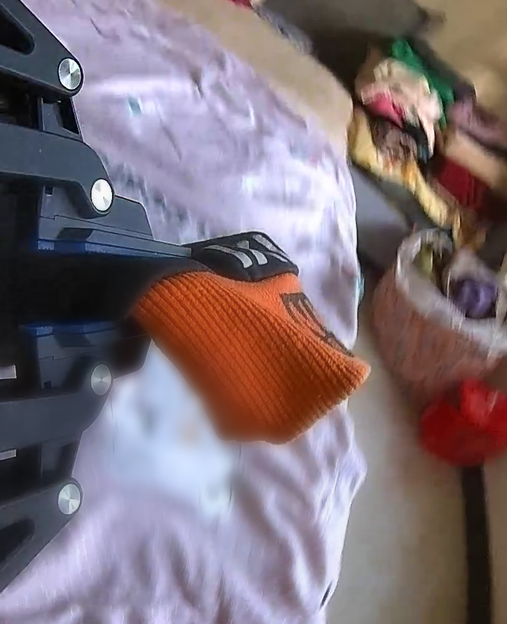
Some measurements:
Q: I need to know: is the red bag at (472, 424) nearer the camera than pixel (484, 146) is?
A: yes
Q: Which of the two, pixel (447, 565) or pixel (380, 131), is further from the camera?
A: As for pixel (447, 565) and pixel (380, 131), the farther away is pixel (380, 131).
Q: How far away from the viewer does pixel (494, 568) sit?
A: In camera coordinates, pixel (494, 568) has a depth of 0.873 metres.
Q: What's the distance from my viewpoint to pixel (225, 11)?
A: Pixel (225, 11) appears at a camera distance of 1.005 metres.
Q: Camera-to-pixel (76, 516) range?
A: Pixel (76, 516) has a depth from the camera of 0.130 metres.
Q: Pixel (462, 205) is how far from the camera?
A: Judging by eye, pixel (462, 205) is 1.409 metres from the camera.
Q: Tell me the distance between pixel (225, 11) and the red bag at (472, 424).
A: distance from pixel (225, 11) to the red bag at (472, 424) is roughly 1.568 metres
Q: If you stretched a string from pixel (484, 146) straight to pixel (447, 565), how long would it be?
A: The segment joining pixel (484, 146) and pixel (447, 565) has a length of 1.591 metres.
